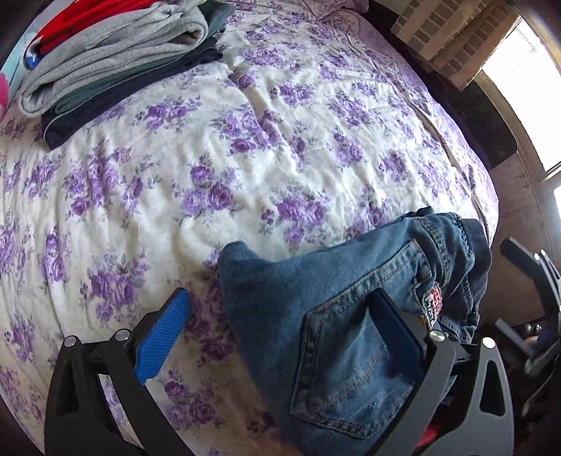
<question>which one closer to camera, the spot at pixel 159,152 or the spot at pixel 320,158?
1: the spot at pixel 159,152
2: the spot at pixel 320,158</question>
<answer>1</answer>
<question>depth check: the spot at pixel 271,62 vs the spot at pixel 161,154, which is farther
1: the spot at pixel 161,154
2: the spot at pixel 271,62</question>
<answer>2</answer>
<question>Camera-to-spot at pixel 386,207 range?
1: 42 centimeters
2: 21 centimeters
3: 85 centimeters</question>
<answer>2</answer>
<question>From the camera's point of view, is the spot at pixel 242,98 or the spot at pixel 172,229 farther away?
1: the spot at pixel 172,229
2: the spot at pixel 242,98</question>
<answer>2</answer>
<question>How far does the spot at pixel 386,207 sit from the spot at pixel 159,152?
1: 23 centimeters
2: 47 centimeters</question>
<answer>1</answer>
